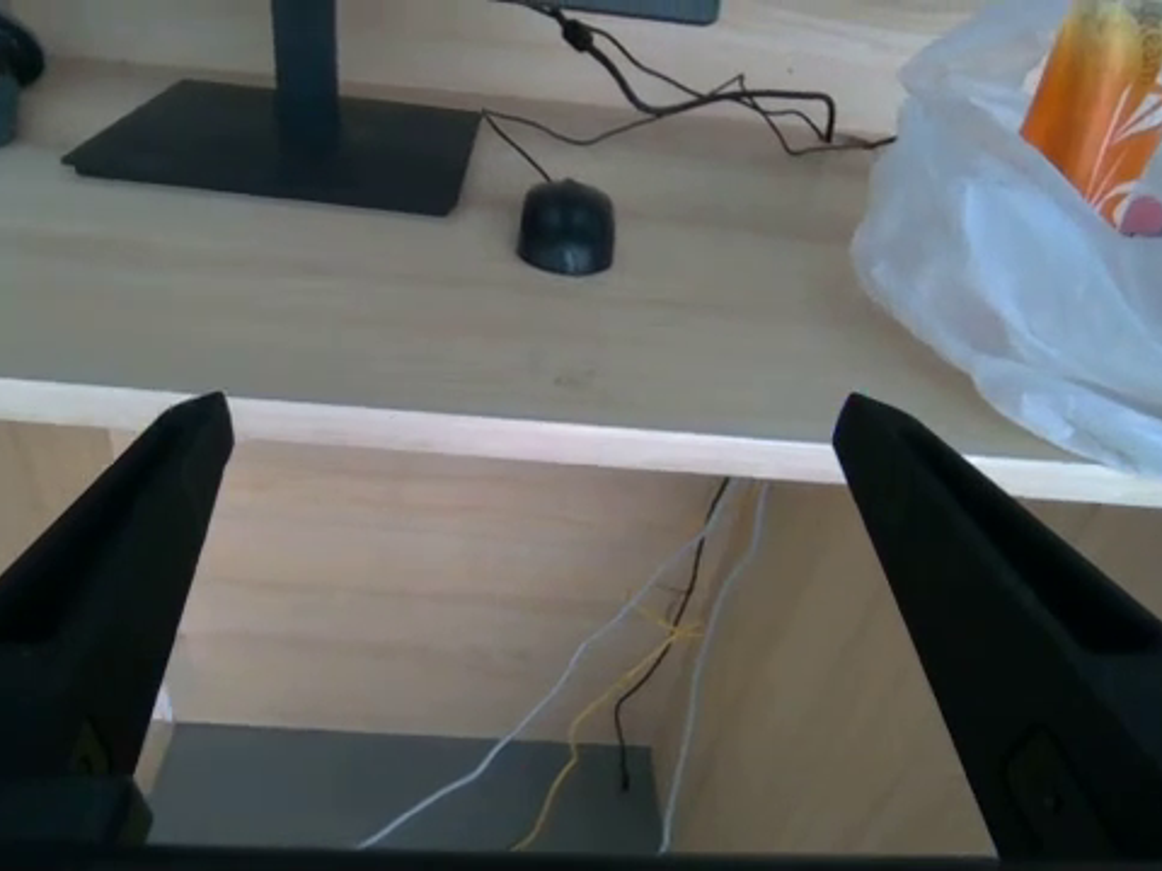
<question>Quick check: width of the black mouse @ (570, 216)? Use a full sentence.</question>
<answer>The real-world width of the black mouse @ (570, 216) is close to 4.8 cm.</answer>
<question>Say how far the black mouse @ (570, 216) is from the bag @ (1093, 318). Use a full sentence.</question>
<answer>The straight-line distance between the black mouse @ (570, 216) and the bag @ (1093, 318) is 22.3 cm.</answer>
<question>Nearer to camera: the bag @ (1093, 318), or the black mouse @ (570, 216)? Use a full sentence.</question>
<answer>The bag @ (1093, 318) and the black mouse @ (570, 216) differ in depth, and the closer of them is the bag.</answer>
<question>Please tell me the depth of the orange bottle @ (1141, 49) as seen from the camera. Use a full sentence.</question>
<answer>The distance between the lens and the orange bottle @ (1141, 49) is 33.9 cm.</answer>
